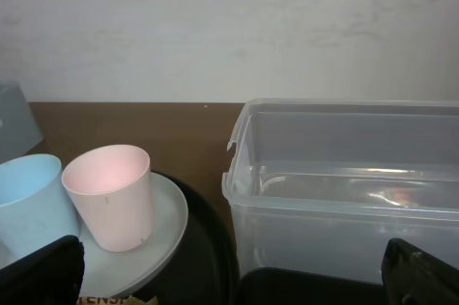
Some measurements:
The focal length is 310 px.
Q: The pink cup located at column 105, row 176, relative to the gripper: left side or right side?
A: left
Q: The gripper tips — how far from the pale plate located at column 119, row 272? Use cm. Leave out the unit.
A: 23.4
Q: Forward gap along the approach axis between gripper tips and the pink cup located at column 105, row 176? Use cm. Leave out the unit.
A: 17.4
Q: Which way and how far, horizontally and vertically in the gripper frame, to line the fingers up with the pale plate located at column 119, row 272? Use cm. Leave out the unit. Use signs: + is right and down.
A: (-10.3, 16.0)
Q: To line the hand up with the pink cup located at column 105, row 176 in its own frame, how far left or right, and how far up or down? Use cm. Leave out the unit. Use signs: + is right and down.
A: (-11.6, 8.0)
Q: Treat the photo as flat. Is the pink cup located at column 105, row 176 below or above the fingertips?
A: above
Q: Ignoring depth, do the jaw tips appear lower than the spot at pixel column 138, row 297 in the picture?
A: no
